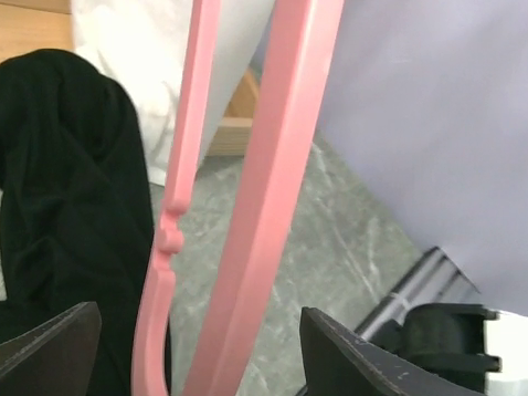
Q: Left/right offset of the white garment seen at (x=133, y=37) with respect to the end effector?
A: Just about 8.5 cm left.
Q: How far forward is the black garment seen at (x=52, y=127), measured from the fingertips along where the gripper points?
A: The black garment seen at (x=52, y=127): 24.8 cm.
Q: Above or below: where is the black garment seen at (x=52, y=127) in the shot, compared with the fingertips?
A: In the shot, the black garment seen at (x=52, y=127) is above the fingertips.
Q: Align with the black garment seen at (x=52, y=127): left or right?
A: Left for the black garment seen at (x=52, y=127).
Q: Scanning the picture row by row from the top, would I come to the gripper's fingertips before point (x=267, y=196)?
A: No.
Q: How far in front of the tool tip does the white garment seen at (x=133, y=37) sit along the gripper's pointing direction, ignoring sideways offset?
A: Looks like 37.8 cm.
